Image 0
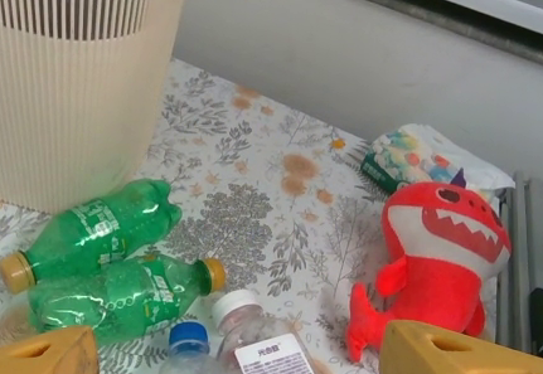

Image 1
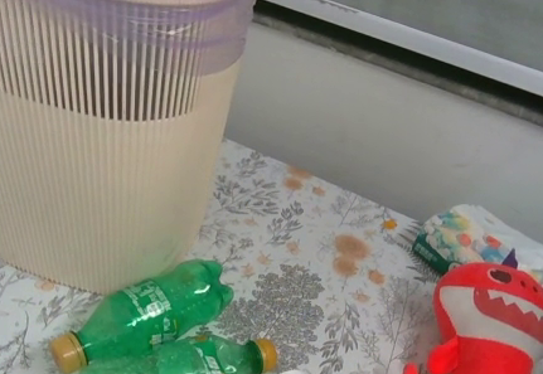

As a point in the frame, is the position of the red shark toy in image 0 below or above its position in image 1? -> above
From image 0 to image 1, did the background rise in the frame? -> no
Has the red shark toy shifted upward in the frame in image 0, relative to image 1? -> yes
